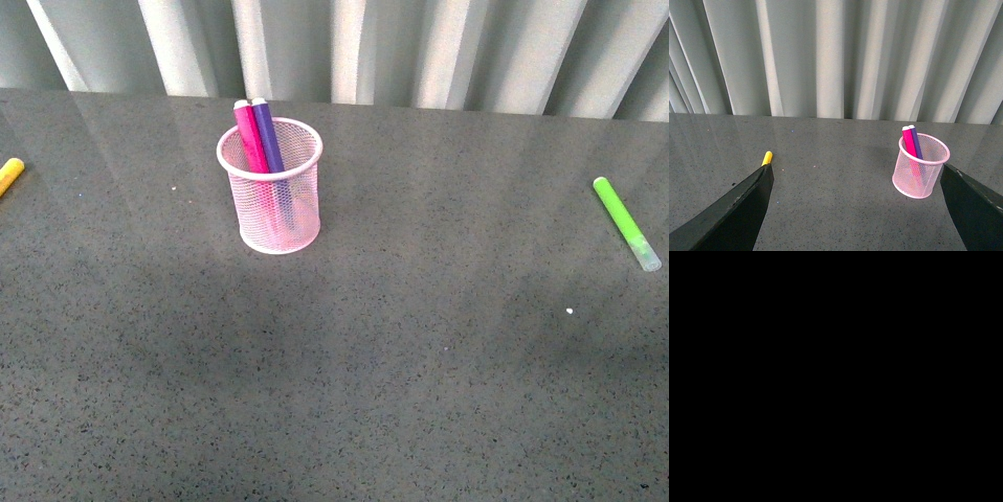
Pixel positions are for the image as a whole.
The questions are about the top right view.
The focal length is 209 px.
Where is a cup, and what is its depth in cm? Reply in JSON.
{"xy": [920, 166], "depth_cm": 36.0}
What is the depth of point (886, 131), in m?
0.619
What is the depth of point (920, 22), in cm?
52.3
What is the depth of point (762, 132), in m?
0.589
